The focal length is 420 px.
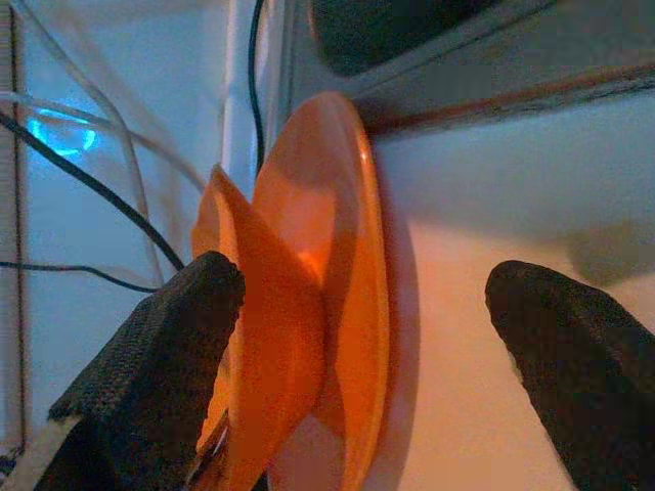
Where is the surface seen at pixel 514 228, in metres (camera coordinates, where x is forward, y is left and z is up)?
(0.107, -0.047, 0.005)

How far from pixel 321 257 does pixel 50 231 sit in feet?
0.85

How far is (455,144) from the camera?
0.397 ft

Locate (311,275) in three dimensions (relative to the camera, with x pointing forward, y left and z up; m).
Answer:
(0.220, 0.011, -0.015)

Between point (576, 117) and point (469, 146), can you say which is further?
point (469, 146)

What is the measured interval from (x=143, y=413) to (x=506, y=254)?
91mm

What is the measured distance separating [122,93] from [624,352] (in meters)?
0.39

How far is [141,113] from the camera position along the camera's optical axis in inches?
14.00

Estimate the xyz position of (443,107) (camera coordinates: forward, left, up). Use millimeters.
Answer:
(121, -32, 41)

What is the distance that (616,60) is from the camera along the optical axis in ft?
0.24

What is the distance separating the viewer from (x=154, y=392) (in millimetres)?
64

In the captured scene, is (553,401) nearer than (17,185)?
Yes

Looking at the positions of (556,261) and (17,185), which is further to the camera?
(17,185)

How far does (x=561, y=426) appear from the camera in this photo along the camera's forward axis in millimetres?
77

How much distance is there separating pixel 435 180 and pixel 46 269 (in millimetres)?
346

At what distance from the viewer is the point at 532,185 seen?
10.2 cm

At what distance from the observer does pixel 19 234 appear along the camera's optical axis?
0.33m

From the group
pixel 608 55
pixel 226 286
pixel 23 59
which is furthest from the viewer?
pixel 23 59

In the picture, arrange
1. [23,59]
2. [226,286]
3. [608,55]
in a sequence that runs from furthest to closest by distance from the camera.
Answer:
1. [23,59]
2. [226,286]
3. [608,55]

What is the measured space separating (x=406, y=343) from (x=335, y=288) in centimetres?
6.6

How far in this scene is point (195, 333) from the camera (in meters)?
0.08

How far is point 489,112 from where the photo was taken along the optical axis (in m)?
0.11
